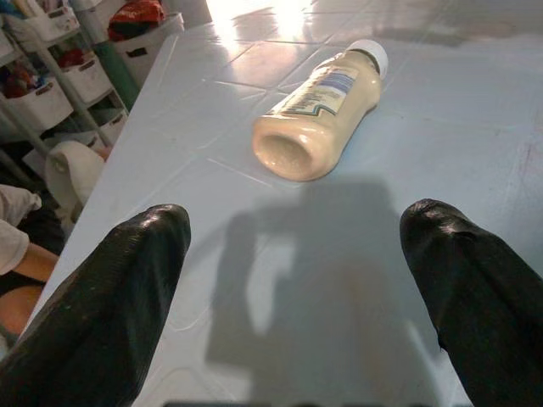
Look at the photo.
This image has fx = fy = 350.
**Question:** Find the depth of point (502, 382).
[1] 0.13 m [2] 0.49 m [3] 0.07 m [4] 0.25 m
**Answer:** 3

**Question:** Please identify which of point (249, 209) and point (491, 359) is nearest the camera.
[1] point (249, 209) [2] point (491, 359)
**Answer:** 2

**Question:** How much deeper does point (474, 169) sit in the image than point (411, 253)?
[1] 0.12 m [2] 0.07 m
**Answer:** 1

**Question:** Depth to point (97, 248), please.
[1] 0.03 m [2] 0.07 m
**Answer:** 2

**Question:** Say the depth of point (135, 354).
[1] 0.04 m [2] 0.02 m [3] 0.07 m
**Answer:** 3

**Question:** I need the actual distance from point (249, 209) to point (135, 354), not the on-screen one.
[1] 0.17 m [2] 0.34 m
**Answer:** 1

